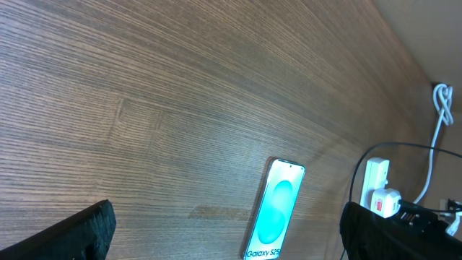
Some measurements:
Q1. Please say distance from gripper finger tip until the phone seen at <286, 172>. Report lengths in m. Format: JSON
A1. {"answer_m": 0.242}

